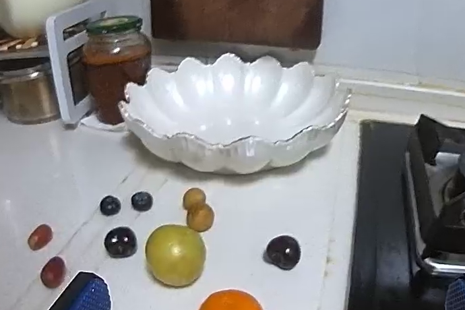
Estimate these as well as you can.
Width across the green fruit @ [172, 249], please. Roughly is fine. 0.05 m.
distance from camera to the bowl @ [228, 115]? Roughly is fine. 0.59 m.
